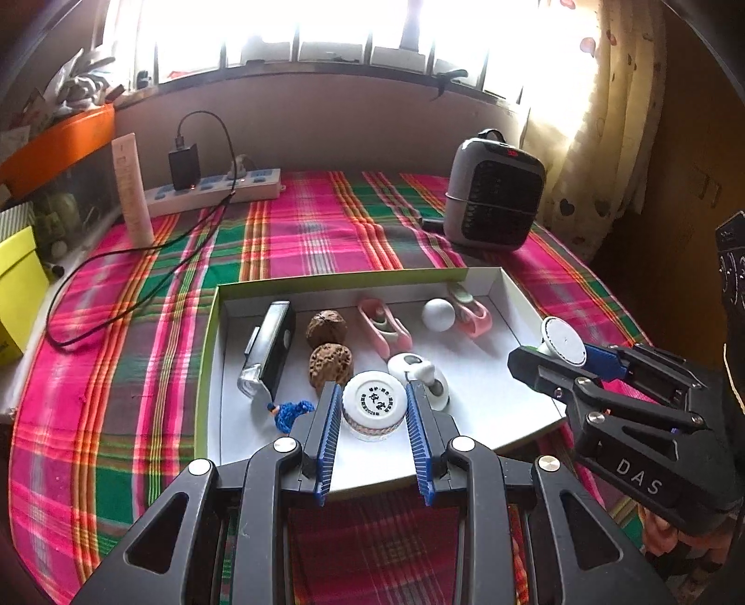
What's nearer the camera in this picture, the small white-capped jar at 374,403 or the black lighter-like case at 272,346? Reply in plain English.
the small white-capped jar
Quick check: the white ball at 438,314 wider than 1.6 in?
no
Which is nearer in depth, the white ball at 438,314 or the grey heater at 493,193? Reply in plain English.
The white ball is in front.
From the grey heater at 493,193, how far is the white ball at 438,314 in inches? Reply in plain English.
Somewhere around 6.7 in.
